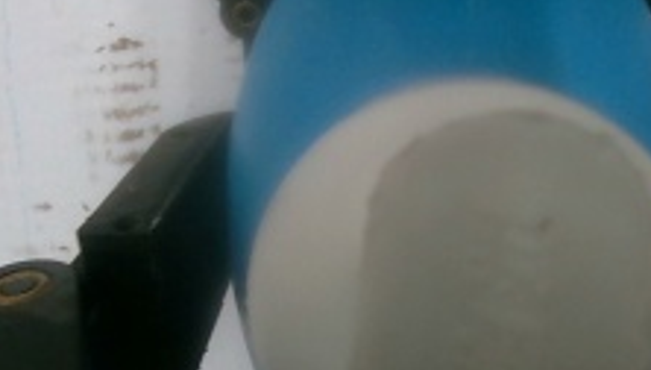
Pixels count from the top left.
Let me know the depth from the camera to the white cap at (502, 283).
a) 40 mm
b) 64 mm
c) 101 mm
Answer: b
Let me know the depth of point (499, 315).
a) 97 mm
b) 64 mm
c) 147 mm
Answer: b
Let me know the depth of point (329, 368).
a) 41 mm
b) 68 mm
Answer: b
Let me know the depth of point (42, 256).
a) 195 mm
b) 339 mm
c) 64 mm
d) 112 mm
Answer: b
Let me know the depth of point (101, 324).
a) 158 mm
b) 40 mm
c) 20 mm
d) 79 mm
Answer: d
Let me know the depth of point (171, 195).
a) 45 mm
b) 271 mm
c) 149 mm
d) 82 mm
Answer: d
